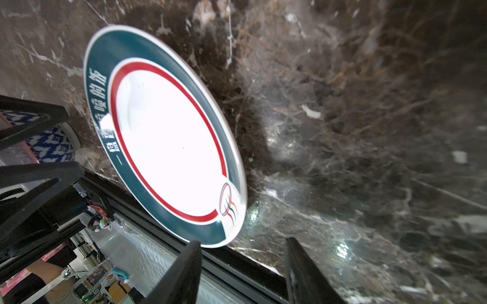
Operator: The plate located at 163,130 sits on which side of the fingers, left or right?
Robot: left
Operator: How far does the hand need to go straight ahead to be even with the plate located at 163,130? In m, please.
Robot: approx. 0.076 m
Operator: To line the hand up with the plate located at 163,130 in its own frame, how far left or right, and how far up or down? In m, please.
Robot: left by 0.066 m / up by 0.037 m
